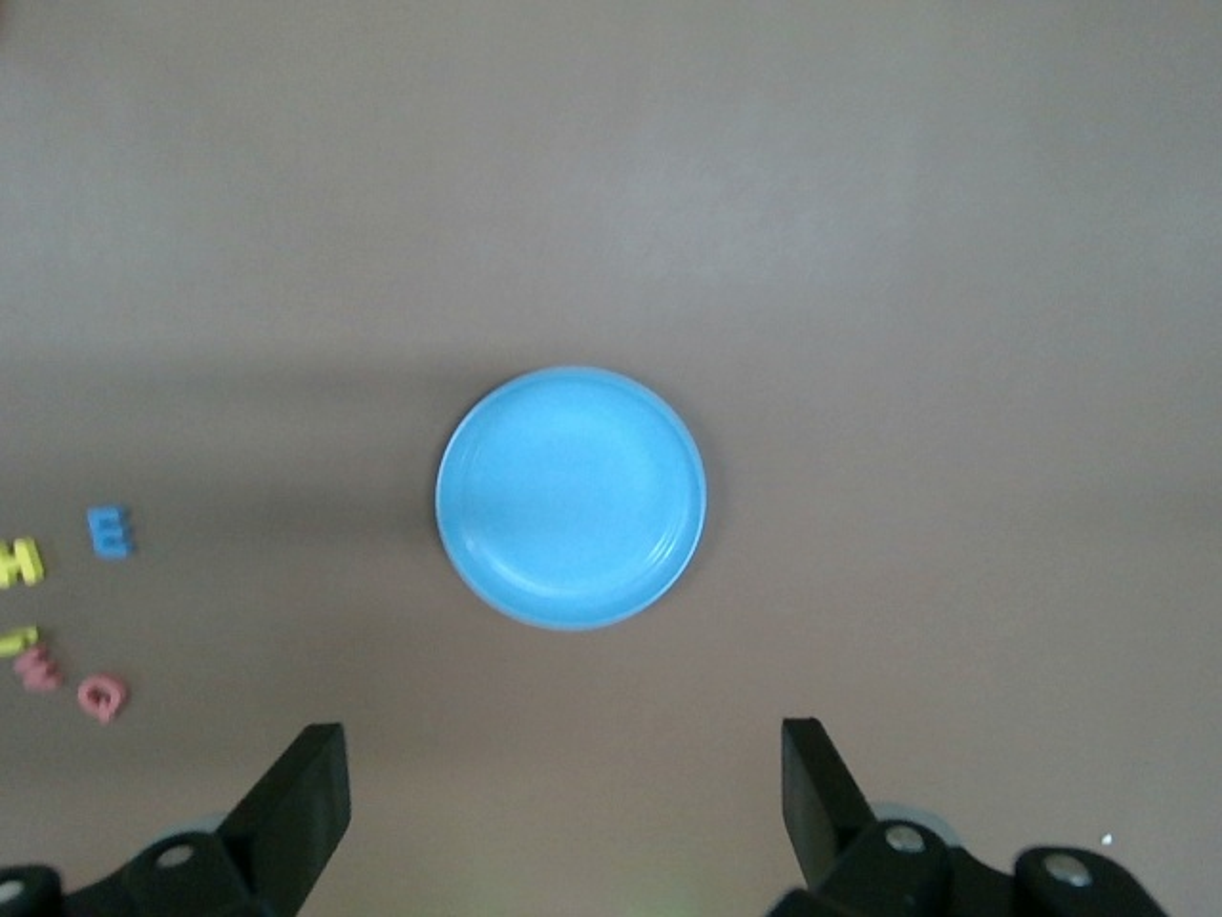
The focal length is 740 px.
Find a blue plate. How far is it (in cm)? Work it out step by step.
Position in the image: (569, 478)
Endpoints: (436, 498), (705, 498)
Size in the image = 705 - 436 = 269 px
Real size ≈ 19.8 cm
Distance = focal length · real size / size in the image = 740 · 19.8 / 269 = 54.5 cm
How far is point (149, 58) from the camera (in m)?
0.489
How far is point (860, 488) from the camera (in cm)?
57.2
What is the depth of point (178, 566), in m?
0.570
